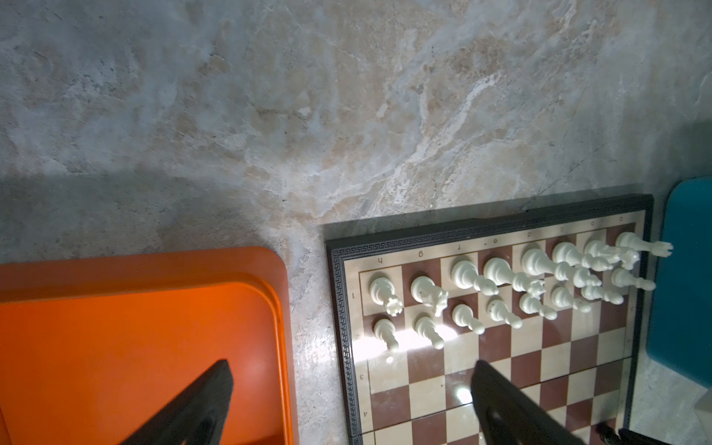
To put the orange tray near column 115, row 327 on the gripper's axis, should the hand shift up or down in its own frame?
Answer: down
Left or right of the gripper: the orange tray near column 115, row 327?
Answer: left
